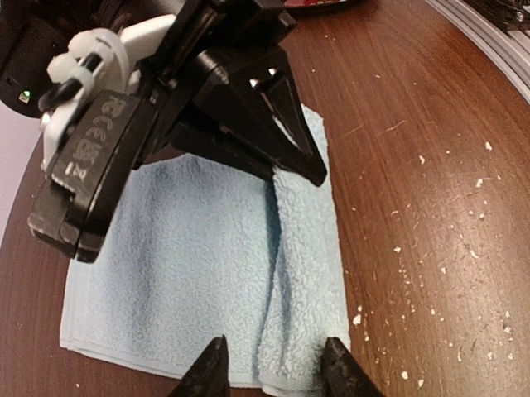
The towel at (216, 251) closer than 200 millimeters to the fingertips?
Yes
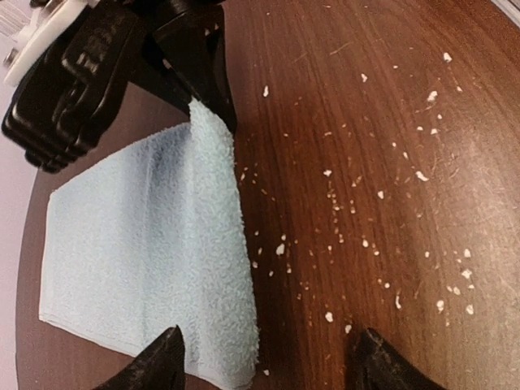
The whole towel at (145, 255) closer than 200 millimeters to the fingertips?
Yes
